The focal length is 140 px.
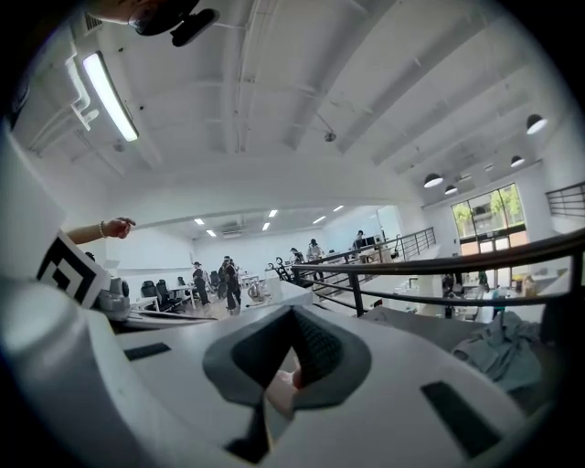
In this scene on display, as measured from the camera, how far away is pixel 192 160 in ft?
6.810

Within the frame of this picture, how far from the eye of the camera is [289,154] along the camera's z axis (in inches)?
111.20

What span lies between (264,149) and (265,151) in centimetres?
5.1

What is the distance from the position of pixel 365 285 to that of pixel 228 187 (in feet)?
11.646

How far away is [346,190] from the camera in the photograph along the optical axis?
3.309 meters

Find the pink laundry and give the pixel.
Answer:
(282,389)

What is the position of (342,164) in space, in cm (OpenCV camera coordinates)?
(131.3, -197.9, 343.1)

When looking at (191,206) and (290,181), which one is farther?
(290,181)

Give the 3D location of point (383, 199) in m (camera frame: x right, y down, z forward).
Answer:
(2.806, -1.143, 3.840)

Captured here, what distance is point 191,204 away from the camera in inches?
77.65

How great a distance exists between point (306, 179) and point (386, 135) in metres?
2.706

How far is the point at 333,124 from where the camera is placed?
2470 millimetres

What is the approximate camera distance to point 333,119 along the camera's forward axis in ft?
7.600

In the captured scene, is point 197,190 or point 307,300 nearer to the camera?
point 307,300

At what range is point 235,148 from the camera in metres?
2.259

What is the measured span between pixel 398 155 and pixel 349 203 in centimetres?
274.3

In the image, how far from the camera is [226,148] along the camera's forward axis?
7.295ft

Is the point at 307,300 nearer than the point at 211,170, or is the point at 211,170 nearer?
the point at 307,300
